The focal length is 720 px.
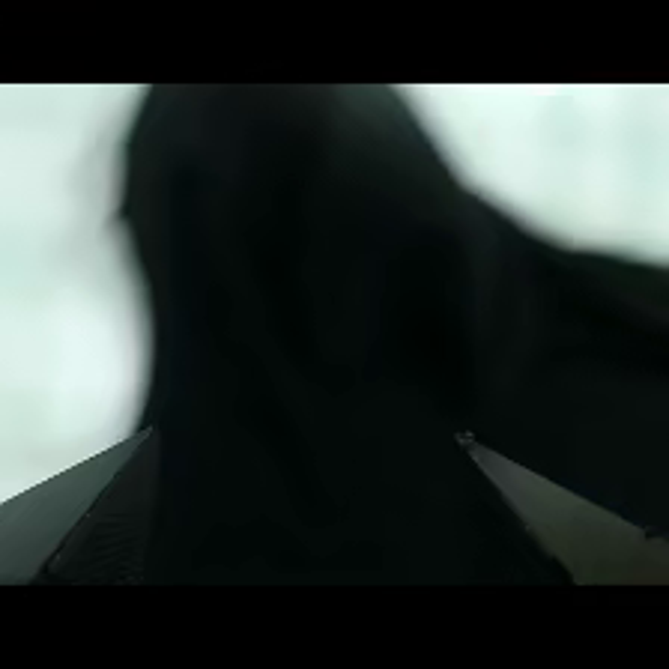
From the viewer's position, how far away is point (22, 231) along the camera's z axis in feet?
0.951

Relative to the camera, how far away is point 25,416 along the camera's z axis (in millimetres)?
293

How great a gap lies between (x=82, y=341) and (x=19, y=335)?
2.5 centimetres

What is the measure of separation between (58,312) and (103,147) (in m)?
0.072

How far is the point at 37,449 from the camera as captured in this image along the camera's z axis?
295mm

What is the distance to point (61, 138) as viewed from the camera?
0.294 metres

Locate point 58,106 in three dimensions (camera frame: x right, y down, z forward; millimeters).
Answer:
(-104, -98, 293)

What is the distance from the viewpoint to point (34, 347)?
29.4cm

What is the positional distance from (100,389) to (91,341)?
0.068ft

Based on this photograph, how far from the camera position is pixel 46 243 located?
0.294m

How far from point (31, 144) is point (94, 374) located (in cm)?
9.7

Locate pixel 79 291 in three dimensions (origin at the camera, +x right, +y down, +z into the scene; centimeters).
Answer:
(-9.8, -2.3, 30.1)

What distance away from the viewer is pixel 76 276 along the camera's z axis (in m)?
0.300

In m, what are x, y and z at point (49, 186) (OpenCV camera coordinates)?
(-0.107, -0.065, 0.294)

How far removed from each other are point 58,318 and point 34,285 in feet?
0.053

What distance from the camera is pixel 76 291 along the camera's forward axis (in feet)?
0.986

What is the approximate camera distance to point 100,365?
1.003ft
